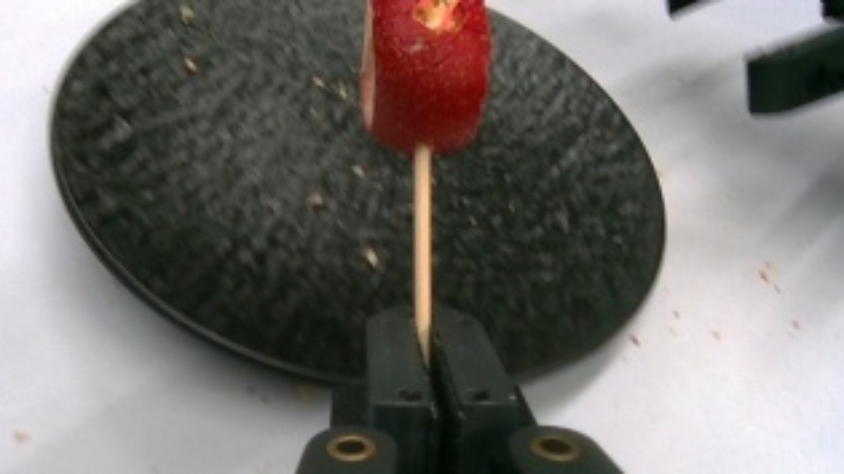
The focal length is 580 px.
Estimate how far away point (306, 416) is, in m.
0.161
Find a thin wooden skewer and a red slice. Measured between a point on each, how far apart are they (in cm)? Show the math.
Thin wooden skewer: pixel (424, 314), depth ≈ 9.8 cm
Red slice: pixel (424, 76), depth ≈ 8.7 cm
Offset in the image plane ≈ 3.6 cm
Depth offset = 9.8 - 8.7 = 1.1 cm
Straight-line distance = √(offset in the image plane² + depth offset²) = √(3.6² + 1.1²) = 3.8 cm
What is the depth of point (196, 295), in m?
0.151
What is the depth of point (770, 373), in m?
0.201
